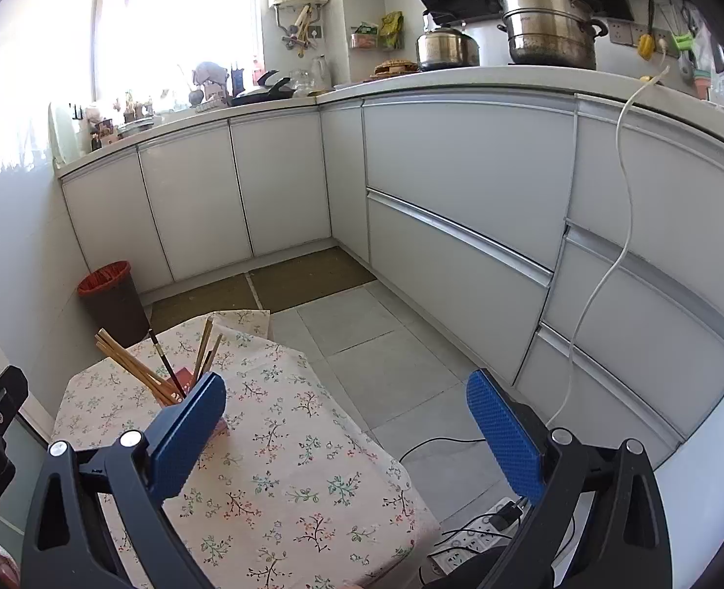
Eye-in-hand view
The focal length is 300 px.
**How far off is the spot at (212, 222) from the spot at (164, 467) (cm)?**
127.8 cm.

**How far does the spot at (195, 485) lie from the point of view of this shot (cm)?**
32.1 cm.

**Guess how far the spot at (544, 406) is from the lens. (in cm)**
56.2 cm.

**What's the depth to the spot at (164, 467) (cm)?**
6.1 cm.

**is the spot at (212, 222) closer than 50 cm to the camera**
No.

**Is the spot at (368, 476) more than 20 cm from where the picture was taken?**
Yes.

